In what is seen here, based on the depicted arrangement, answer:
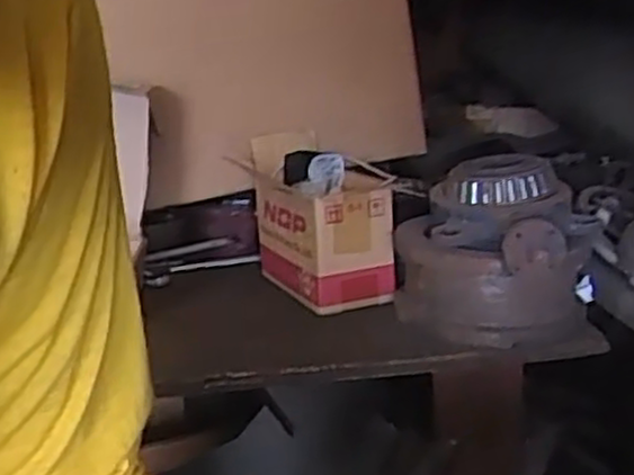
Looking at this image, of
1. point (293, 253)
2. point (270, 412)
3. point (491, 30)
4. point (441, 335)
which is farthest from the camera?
point (491, 30)

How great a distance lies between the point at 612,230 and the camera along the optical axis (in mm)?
1003

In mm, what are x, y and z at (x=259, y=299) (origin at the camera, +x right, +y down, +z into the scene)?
(-77, 84, 1159)

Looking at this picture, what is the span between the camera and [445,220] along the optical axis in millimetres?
958

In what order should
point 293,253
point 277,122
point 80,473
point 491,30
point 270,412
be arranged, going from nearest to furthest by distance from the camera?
point 80,473 → point 293,253 → point 277,122 → point 270,412 → point 491,30

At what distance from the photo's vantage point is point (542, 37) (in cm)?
155.3

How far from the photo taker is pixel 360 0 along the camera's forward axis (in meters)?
1.200

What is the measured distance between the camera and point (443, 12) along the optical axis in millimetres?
1546

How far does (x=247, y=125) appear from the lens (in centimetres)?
118.1

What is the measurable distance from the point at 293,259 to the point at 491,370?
0.956 feet

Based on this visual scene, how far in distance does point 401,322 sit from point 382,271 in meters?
0.081

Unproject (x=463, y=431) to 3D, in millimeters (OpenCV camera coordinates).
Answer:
(157, 208, 917)

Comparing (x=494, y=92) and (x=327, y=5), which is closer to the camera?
(x=327, y=5)

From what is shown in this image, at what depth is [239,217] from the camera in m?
1.263

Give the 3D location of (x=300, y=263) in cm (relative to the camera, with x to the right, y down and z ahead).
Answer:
(-2.1, 3.3, 106.2)

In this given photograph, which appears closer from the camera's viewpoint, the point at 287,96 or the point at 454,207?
the point at 454,207

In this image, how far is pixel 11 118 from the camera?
21.7cm

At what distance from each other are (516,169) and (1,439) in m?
0.722

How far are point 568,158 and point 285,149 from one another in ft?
1.708

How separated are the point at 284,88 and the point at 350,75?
0.096m

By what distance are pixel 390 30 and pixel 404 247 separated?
0.360 metres

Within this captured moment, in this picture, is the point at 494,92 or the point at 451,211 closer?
the point at 451,211

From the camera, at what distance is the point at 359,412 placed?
4.584 feet
